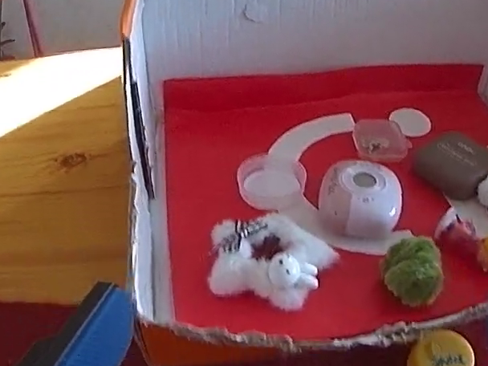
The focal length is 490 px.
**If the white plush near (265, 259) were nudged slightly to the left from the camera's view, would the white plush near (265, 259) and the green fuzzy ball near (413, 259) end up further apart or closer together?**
further apart

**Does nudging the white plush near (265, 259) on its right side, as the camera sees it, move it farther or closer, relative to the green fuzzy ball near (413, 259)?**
farther

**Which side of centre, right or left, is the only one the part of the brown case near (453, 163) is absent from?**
left

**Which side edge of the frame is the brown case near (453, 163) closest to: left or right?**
right

